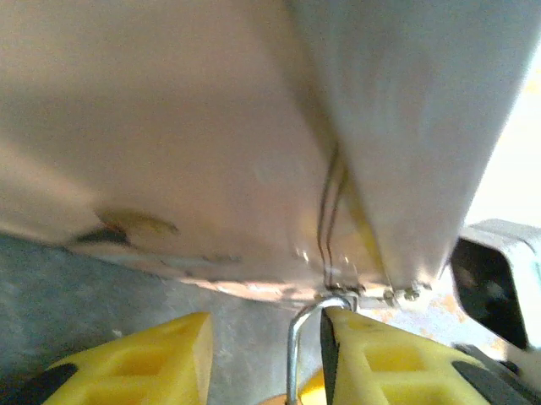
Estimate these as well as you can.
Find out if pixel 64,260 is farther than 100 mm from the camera No.
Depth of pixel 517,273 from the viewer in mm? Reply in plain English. The depth is 119 mm.
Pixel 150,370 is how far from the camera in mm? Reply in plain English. 73 mm from the camera.
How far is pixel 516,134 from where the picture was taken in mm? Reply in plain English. I'd say 569 mm.
